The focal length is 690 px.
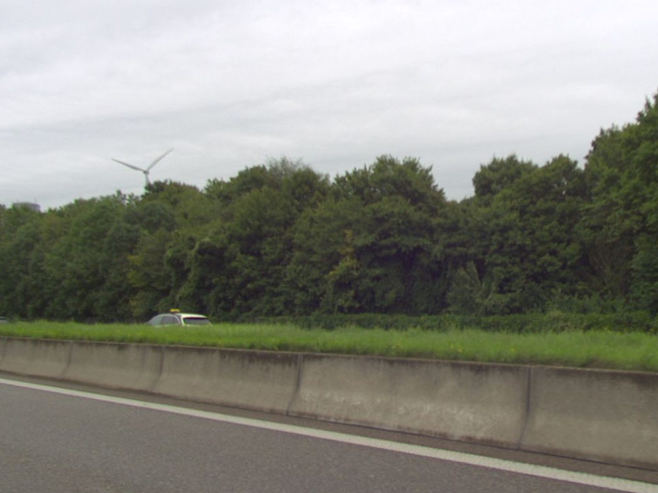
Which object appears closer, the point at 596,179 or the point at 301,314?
the point at 596,179

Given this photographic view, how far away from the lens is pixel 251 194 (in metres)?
75.8

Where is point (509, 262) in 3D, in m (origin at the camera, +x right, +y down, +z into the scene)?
(11.35, 0.95, 42.48)

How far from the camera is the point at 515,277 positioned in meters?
42.9

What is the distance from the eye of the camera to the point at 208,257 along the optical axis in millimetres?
63216

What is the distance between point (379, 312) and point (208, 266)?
18.8 metres

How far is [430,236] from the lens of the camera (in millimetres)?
54573

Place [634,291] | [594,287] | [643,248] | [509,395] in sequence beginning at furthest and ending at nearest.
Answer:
[594,287] → [634,291] → [643,248] → [509,395]

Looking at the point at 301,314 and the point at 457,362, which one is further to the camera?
the point at 301,314

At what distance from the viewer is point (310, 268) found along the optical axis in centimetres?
5471

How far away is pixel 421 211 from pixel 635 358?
159 ft

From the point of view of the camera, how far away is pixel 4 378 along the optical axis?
15.6 m

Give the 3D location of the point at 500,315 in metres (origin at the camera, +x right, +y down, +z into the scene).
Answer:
(10.58, 4.11, 41.52)

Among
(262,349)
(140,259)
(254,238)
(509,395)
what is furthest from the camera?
(140,259)

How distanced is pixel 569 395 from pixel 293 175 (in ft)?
234

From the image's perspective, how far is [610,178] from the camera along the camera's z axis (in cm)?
3941

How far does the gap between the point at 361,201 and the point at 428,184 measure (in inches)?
227

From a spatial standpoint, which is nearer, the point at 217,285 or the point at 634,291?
the point at 634,291

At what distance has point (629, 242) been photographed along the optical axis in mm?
39533

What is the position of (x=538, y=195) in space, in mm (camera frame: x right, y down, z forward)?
(13852, -3297, 44913)

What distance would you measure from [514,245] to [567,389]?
38.4 metres

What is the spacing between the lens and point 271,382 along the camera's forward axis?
955 centimetres

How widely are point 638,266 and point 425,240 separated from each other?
20021 mm
